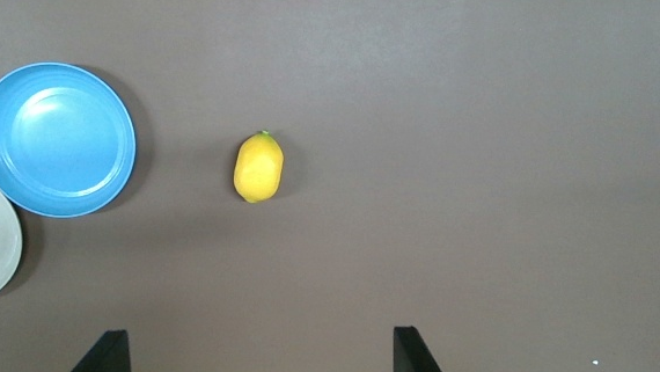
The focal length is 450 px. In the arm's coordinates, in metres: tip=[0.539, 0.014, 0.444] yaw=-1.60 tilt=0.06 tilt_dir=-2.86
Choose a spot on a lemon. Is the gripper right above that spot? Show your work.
Lemon: pixel (258, 167)
Where the gripper would land: (273, 166)
Offset right in the picture ≈ -0.017 m
Offset up in the picture ≈ 0.000 m
Picture right, in the arm's axes = (cos(yaw), sin(yaw)) = (cos(-1.60), sin(-1.60)) = (-0.029, -1.000)
Picture up, in the arm's axes = (-sin(yaw), cos(yaw)) = (1.000, -0.029)
Move = offset right × picture right + offset up × picture up = -0.017 × (-0.029, -1.000) + 0.000 × (1.000, -0.029) = (0.000, 0.017) m
Target = tip + move = (0.539, 0.014) + (0.000, 0.017) = (0.539, 0.031) m
Distance to move = √(0.000² + 0.017²) = 0.017 m
Lined up (within 0.02 m)? 0.017 < 0.02, so yes
